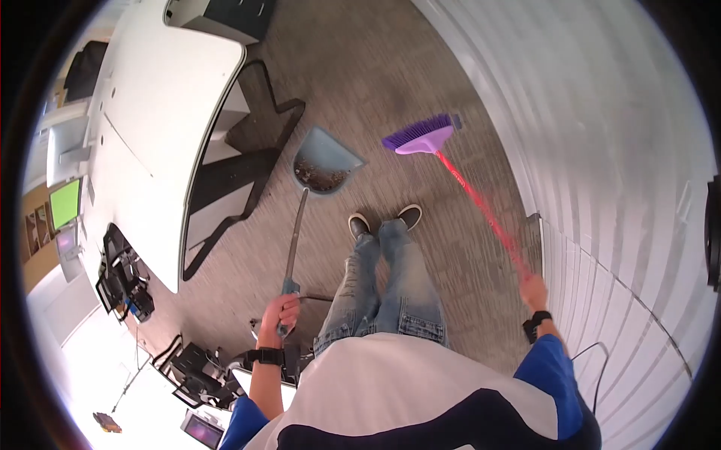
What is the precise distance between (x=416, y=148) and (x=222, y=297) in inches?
75.98

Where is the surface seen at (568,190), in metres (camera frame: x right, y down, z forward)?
(0.792, -0.173, 0.666)

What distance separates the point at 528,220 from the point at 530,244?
0.533ft

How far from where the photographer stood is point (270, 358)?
1.231 ft

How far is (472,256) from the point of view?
4.144ft

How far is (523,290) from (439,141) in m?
0.629

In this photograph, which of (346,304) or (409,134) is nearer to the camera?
(346,304)

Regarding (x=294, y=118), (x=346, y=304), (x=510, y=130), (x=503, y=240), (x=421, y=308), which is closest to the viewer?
(x=421, y=308)

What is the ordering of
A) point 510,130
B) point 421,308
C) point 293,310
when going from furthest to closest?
1. point 510,130
2. point 421,308
3. point 293,310

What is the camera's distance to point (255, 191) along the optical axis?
1.232 metres

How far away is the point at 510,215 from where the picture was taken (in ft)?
3.769

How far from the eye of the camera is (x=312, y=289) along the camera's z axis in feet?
4.815

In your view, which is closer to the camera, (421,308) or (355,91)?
(421,308)

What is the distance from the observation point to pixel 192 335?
215.7 centimetres

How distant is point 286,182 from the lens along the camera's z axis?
1218mm

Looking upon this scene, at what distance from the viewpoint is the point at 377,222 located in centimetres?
122.5

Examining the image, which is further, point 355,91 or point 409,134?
point 355,91

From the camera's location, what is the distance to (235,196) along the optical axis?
3.544 feet

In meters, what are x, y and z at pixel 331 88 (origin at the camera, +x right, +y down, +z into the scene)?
(-0.213, -0.759, 1.020)

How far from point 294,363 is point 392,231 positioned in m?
0.747

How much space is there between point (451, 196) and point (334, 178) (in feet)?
2.011

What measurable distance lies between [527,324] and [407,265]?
0.399 m

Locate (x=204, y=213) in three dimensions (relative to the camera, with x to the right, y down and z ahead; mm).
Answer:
(-835, -103, 929)
